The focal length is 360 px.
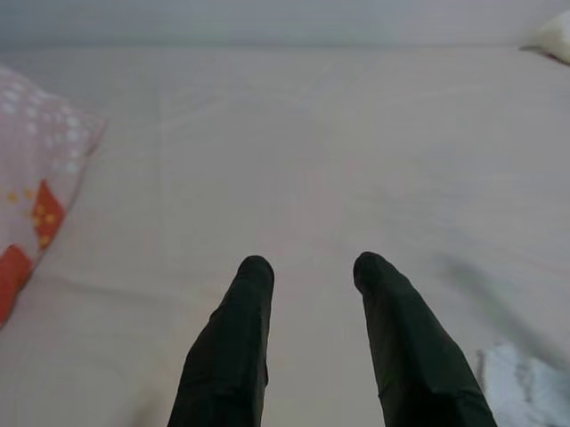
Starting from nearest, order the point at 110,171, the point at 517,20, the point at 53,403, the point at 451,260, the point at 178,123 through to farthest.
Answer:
the point at 53,403 < the point at 451,260 < the point at 110,171 < the point at 178,123 < the point at 517,20

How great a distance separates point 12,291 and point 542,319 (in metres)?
0.450

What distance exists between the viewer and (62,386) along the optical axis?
0.260 m

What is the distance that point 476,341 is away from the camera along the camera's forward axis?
0.961 feet

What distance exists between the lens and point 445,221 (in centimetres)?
40.3

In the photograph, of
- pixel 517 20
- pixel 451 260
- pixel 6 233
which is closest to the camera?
pixel 6 233

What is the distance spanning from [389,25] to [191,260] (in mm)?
767

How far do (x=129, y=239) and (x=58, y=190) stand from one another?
102 millimetres

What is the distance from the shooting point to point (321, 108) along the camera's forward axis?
1.966ft

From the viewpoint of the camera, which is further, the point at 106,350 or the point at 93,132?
the point at 93,132

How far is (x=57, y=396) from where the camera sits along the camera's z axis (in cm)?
25.5

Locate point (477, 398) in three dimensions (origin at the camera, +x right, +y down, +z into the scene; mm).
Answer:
(32, 32, 61)

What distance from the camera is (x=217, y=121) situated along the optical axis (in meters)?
0.551

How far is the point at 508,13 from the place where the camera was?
2.868 feet

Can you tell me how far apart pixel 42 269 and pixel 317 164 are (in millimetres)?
325

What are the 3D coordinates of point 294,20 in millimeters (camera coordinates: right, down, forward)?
(13, -431, 817)

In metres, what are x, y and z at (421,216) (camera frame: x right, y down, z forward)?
(0.150, 0.006, 0.407)

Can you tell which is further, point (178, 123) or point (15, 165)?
point (178, 123)

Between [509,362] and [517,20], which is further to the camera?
[517,20]

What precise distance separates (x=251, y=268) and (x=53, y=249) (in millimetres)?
342

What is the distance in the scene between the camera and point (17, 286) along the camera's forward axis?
1.004ft

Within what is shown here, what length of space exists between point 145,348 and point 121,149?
11.90 inches

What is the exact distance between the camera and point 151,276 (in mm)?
334
